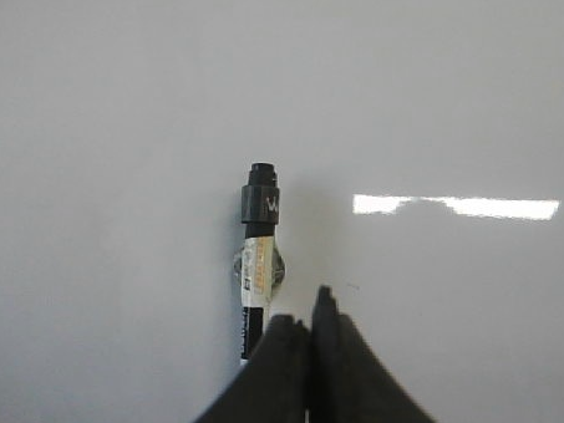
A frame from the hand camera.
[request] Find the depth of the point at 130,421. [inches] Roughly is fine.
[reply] approximately 14 inches
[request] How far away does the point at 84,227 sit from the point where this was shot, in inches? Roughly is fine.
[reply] approximately 15 inches
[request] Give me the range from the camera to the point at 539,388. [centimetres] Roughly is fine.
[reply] approximately 35 centimetres
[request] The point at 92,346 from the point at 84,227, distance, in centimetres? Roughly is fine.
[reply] approximately 7 centimetres
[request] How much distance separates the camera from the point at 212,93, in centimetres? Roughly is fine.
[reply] approximately 37 centimetres
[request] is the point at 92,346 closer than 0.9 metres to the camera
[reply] yes
